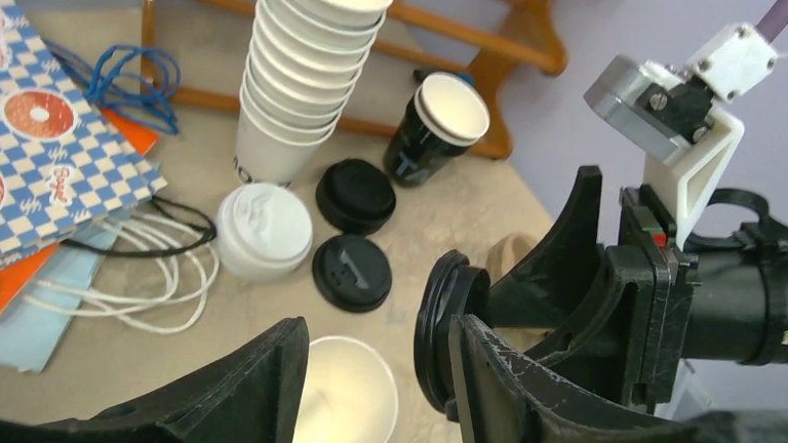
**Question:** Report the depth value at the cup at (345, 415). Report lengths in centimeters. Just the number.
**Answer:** 38.4

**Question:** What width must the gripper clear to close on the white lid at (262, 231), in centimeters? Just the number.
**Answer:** 8.6

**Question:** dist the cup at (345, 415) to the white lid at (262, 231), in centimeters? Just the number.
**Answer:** 18.1

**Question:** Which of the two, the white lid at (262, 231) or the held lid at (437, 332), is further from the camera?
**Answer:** white lid

